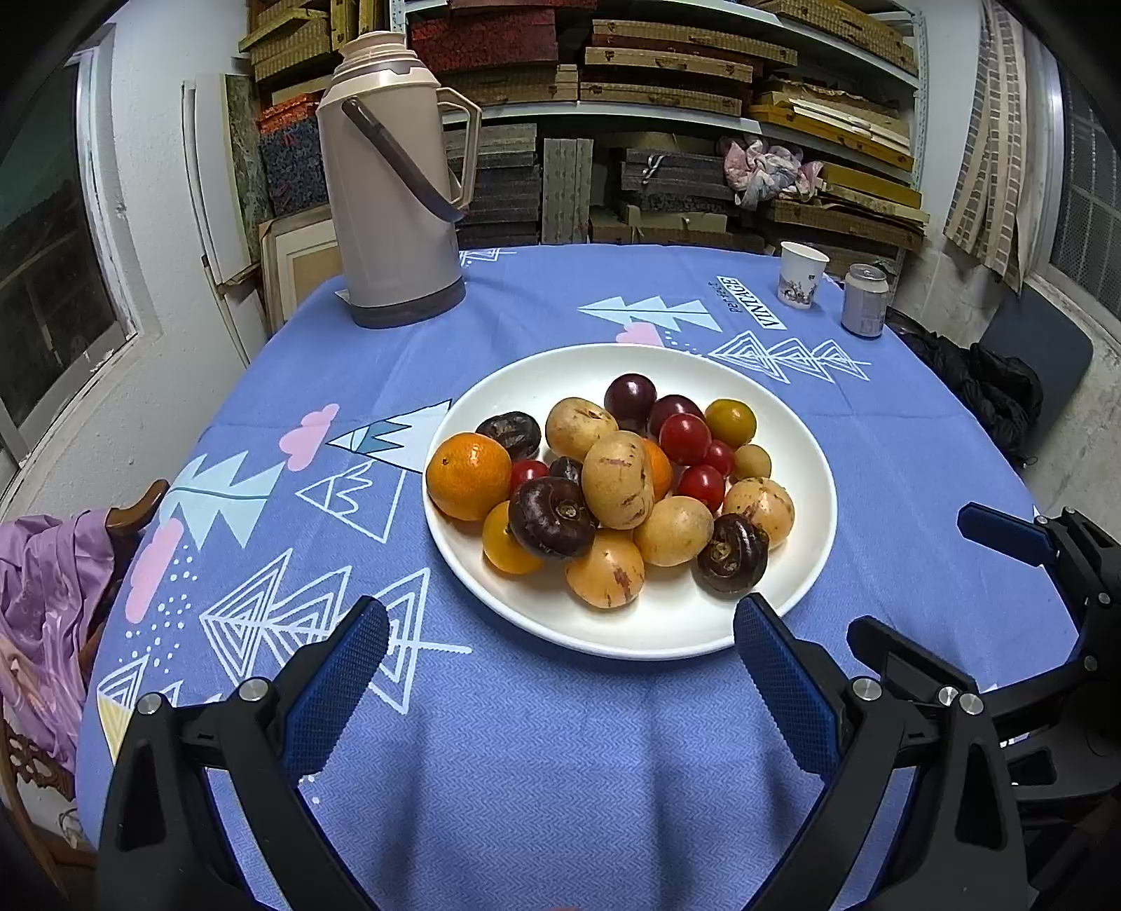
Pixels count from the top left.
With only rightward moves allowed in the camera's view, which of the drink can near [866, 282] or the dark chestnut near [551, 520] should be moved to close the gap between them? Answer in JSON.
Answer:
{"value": "the dark chestnut"}
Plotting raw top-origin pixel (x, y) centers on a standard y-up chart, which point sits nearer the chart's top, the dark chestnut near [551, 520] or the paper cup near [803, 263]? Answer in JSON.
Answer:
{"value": "the dark chestnut"}
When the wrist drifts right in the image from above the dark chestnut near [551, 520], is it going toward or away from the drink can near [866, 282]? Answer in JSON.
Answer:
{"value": "toward"}
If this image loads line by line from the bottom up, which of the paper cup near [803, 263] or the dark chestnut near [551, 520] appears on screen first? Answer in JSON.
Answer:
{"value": "the dark chestnut"}
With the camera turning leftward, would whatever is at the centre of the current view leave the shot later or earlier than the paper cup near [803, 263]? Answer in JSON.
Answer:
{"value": "later"}
